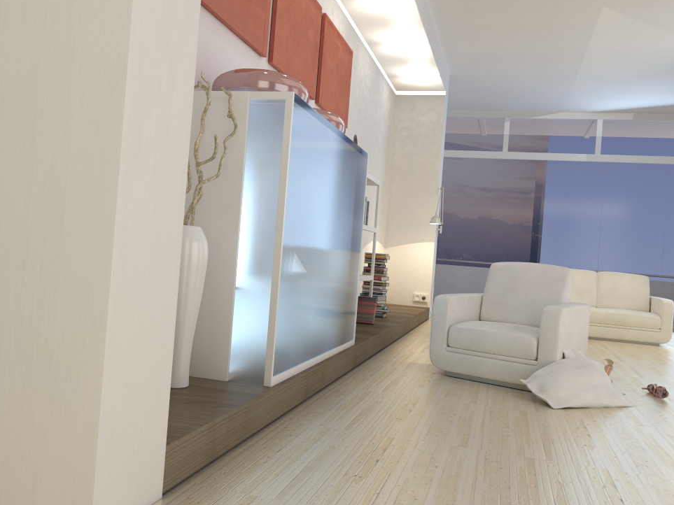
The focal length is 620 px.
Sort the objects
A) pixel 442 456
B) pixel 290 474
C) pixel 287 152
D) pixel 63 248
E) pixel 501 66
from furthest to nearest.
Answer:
pixel 501 66 → pixel 287 152 → pixel 442 456 → pixel 290 474 → pixel 63 248

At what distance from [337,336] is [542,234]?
776 cm

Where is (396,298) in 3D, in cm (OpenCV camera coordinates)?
(85, 66, 888)

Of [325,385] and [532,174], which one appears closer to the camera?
[325,385]

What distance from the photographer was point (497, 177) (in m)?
17.1

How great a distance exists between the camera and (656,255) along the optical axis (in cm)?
1037

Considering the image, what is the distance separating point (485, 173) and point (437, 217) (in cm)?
938

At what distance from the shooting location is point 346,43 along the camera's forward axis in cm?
608

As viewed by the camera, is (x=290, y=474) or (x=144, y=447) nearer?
(x=144, y=447)

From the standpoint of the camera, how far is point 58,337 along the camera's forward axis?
1665mm

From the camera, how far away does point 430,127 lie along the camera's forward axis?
28.9 ft

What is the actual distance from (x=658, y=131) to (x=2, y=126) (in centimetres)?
1184

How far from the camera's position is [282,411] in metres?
3.01

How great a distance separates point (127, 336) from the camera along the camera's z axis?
5.64 feet

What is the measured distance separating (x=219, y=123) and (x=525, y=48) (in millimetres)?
5947

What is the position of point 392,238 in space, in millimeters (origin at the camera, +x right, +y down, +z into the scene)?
(804, -196, 8907)

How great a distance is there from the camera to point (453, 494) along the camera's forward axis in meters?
2.18

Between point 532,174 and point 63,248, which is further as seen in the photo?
point 532,174

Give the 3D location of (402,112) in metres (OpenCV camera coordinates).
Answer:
(0.94, -2.01, 8.92)

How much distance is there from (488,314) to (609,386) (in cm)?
112

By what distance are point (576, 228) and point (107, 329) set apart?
1026 centimetres

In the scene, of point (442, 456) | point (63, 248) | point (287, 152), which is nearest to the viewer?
point (63, 248)

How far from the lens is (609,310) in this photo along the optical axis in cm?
770
